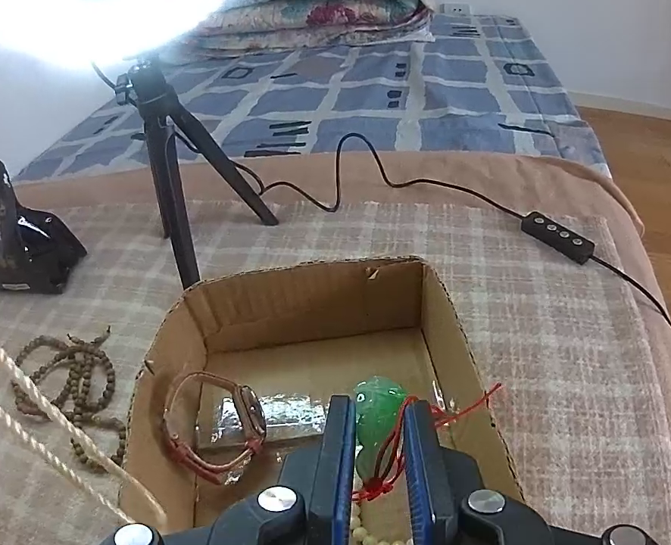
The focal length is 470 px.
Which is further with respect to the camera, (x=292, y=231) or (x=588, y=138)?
(x=588, y=138)

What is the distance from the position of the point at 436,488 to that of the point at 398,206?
0.375 meters

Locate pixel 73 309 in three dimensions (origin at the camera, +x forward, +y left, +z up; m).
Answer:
(0.390, 0.249, -0.033)

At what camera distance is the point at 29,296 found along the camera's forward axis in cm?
41.7

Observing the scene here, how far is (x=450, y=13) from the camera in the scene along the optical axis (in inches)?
50.12

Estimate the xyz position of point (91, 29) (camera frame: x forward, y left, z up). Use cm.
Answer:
(25.8, 17.1, 16.7)

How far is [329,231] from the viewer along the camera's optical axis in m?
0.425

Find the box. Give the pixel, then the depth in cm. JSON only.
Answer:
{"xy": [447, 314], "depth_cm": 25.4}

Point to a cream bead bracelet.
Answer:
(380, 538)

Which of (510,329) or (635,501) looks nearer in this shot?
(635,501)

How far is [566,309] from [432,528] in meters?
0.290

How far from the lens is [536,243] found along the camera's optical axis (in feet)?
1.239

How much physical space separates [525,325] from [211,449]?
227 mm

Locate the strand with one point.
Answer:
(18, 378)

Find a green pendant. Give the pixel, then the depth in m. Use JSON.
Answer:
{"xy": [378, 403], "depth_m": 0.125}

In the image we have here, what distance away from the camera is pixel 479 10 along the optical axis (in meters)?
1.297

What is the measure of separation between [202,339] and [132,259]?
175 mm

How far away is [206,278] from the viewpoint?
1.312 feet

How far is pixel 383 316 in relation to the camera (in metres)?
0.311

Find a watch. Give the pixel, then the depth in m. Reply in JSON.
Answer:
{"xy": [216, 417], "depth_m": 0.279}

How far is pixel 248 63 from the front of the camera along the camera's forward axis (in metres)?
0.987

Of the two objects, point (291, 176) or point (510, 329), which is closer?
point (510, 329)
